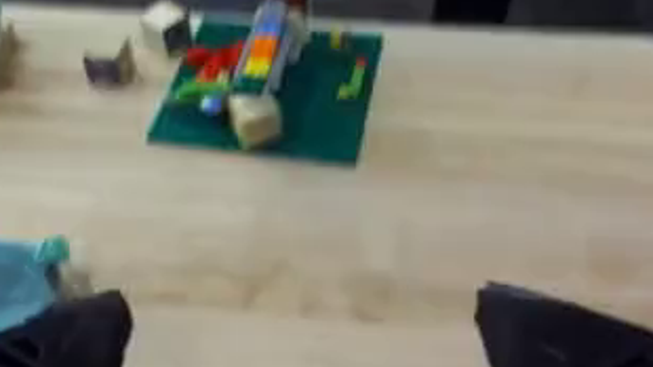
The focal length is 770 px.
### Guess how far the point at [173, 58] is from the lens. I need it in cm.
The point at [173, 58] is at a depth of 65.5 cm.

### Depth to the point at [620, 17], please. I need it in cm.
The point at [620, 17] sits 219.8 cm from the camera.

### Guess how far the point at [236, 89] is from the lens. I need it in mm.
Relative to the camera, the point at [236, 89] sits at a depth of 527 mm.

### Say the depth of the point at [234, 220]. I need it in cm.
From where the picture was taken, the point at [234, 220] is about 53.0 cm away.

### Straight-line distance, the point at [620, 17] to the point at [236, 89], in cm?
Straight-line distance, the point at [620, 17] to the point at [236, 89]: 192.2 cm.

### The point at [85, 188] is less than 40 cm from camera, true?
nope

